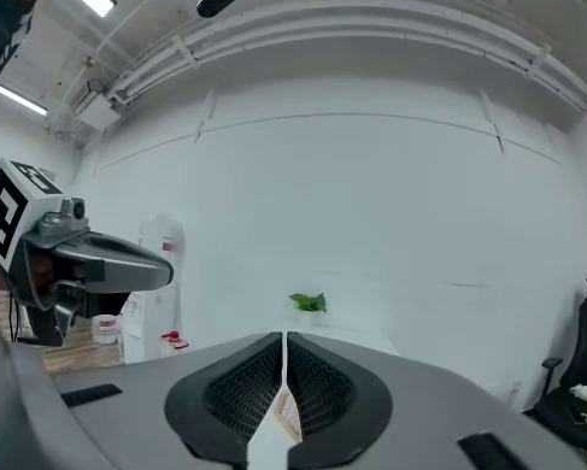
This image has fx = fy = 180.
### Estimate the camera's range to pixel (379, 265).
90.0 cm.

### Estimate the camera's range to pixel (159, 304).
107.7 cm.

### Estimate the camera's range to pixel (141, 235).
107.1 cm.

### Estimate the camera's range to pixel (321, 160).
108.4 cm.

### Estimate the camera's range to pixel (312, 252).
100.4 cm.

